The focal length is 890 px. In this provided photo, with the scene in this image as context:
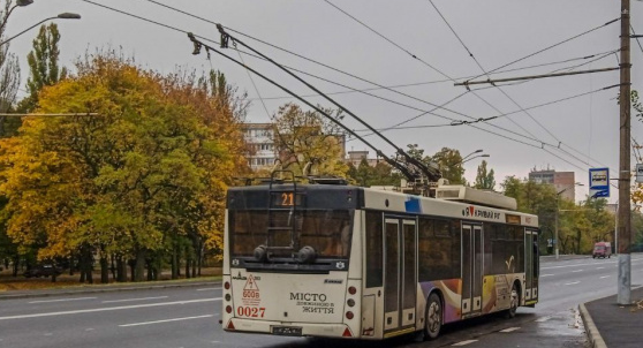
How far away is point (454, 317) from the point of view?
17218 mm

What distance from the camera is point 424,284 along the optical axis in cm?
1557

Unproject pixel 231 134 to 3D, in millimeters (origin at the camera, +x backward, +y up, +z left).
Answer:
(-56522, 2513, 5724)

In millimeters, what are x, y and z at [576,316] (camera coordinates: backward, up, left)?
(-22800, -3682, -6604)

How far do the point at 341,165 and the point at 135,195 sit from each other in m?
17.5

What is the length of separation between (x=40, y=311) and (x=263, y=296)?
9.45m

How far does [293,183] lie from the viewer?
13872 millimetres

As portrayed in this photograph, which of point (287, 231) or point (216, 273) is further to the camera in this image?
point (216, 273)

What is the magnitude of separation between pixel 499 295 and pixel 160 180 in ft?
91.5

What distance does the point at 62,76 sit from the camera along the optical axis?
63.1 metres

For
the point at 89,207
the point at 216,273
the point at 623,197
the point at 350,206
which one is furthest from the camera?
the point at 216,273

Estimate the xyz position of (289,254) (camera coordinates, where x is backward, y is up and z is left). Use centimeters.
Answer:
(-1377, -124, 49)

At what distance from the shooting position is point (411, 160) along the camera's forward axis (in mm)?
19238

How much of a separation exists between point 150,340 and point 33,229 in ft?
116

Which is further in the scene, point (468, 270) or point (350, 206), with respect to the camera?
point (468, 270)

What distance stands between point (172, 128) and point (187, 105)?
2.13m

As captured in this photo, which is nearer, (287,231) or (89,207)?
(287,231)

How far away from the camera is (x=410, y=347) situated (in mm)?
15010

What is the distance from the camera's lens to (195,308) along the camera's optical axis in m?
23.3

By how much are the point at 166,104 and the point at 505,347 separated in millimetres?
35277

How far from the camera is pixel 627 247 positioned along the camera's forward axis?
23058mm

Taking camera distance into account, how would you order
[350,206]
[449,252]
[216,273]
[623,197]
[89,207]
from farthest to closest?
[216,273]
[89,207]
[623,197]
[449,252]
[350,206]

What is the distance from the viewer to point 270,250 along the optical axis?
13935 mm
